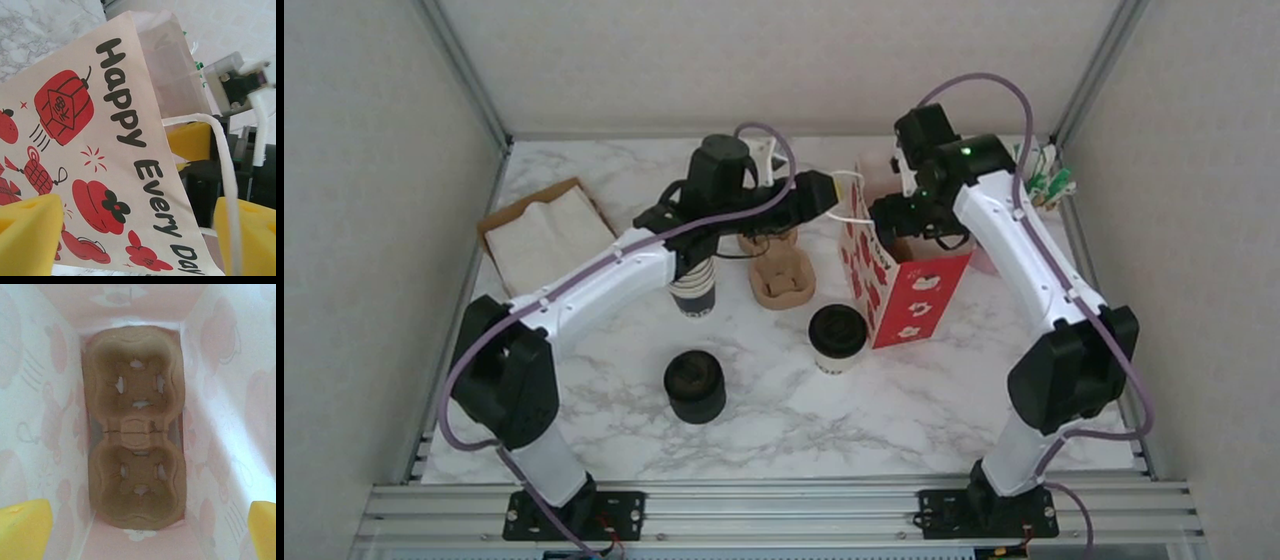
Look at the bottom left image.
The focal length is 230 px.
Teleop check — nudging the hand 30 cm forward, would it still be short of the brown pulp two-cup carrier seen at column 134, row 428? No
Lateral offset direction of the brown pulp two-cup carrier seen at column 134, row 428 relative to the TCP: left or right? Left
